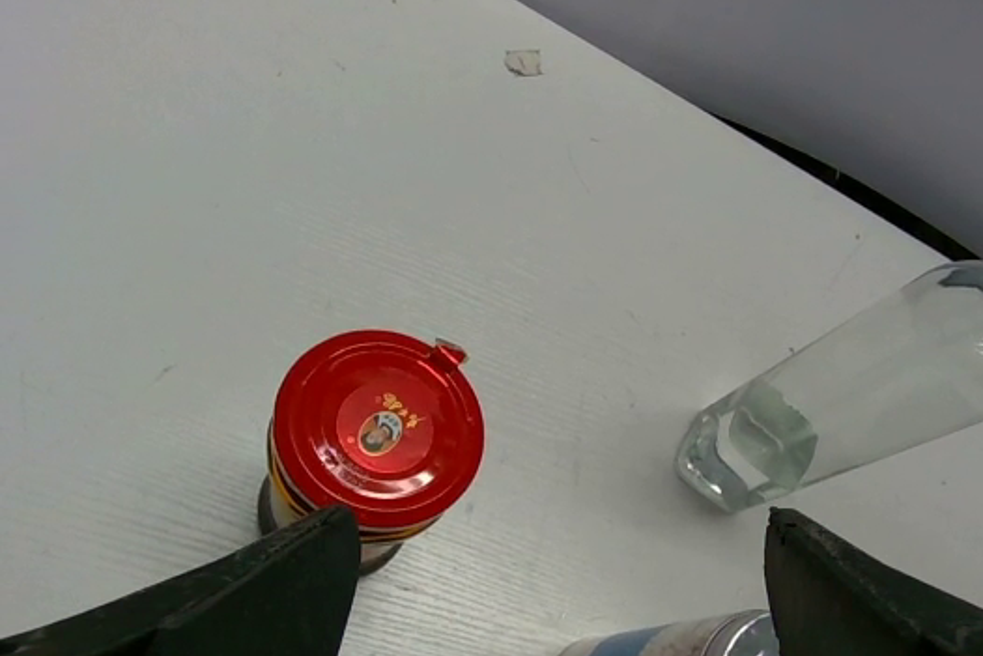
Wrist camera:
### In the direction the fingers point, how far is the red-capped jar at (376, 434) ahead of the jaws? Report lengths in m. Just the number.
0.063

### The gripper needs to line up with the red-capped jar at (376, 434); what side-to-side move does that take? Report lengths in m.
left 0.059

